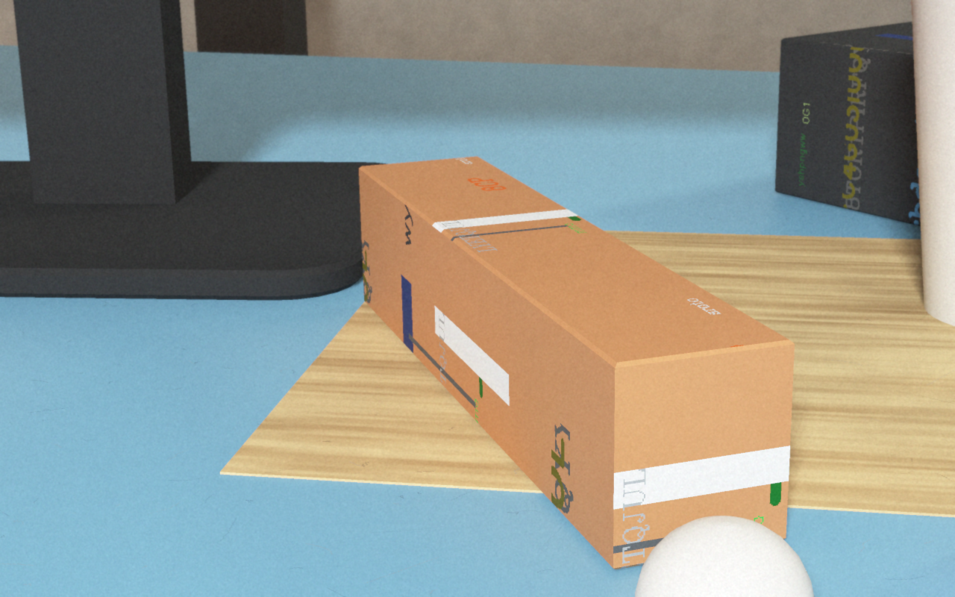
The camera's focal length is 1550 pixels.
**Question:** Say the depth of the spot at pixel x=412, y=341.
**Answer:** around 43.8cm

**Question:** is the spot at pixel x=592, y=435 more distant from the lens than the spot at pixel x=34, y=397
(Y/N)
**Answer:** N

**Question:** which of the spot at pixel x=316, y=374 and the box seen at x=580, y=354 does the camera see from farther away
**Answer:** the spot at pixel x=316, y=374

